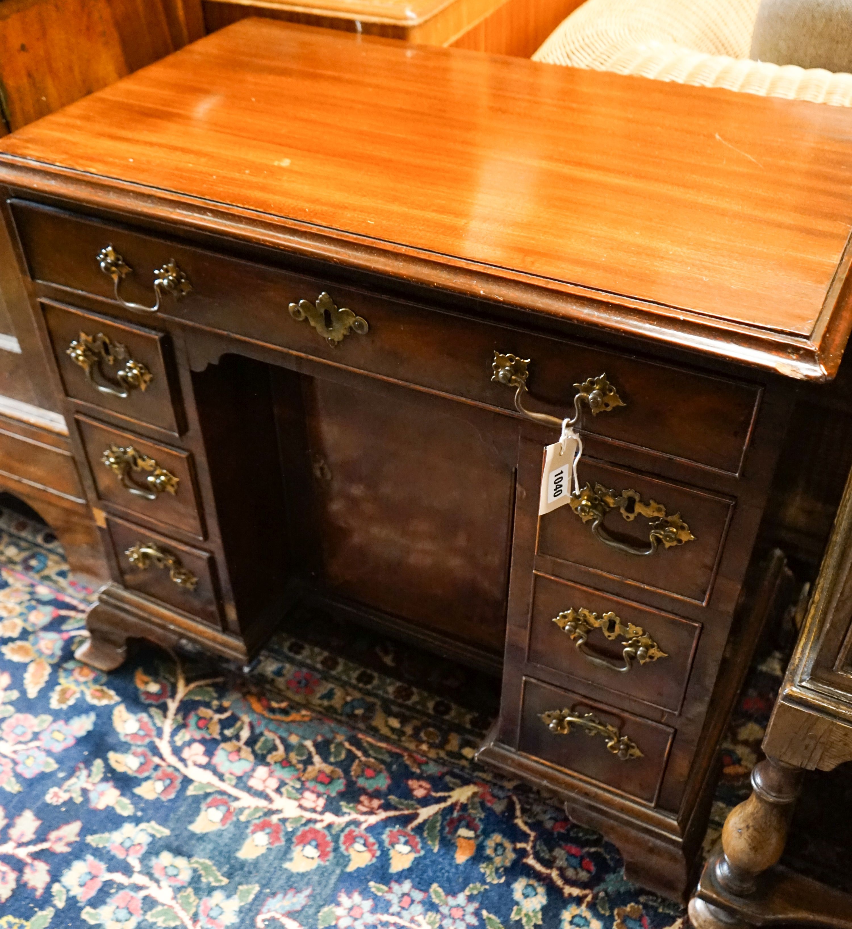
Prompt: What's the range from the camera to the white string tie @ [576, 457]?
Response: 129.1 cm

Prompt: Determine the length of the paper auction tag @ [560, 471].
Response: 8.6 cm

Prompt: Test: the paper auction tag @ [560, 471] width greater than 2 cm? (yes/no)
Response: yes

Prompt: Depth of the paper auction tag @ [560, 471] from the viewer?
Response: 129.9 cm

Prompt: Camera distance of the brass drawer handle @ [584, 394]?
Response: 124.5 cm

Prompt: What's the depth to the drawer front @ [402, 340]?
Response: 131.0 cm

